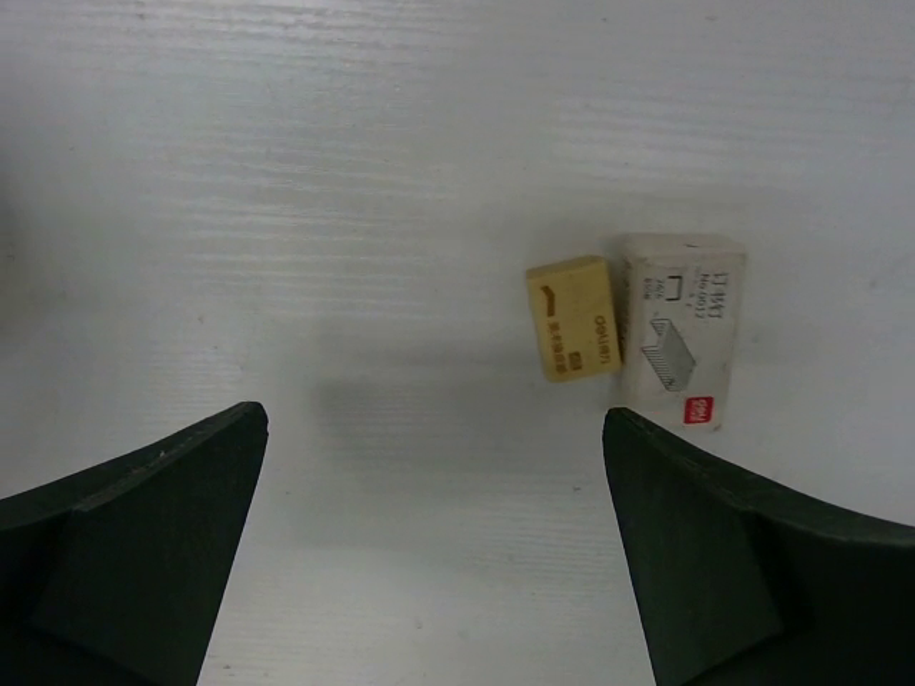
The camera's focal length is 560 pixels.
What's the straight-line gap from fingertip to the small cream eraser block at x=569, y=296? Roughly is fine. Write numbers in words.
five centimetres
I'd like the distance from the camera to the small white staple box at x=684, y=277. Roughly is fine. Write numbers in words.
fifteen centimetres
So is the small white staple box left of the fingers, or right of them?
right
